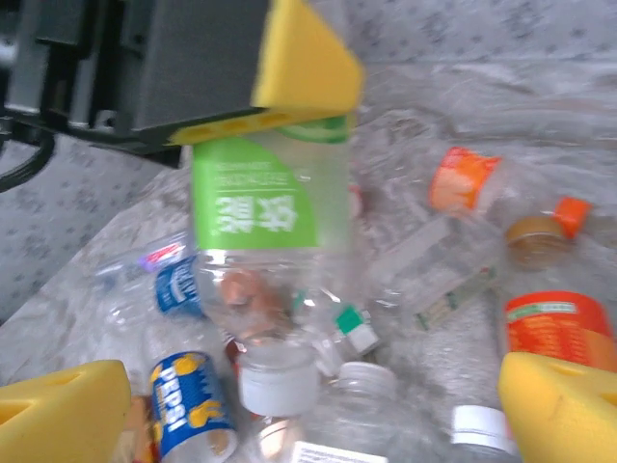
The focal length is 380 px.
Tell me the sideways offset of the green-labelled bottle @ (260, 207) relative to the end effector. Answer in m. Left: 0.017 meters.
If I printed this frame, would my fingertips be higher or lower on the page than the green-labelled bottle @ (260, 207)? Lower.
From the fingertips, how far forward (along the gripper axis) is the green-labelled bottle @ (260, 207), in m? ~0.048 meters.
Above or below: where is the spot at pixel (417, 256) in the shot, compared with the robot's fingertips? Above.
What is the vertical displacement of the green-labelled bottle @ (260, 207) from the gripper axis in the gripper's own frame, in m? Up: 0.025 meters.
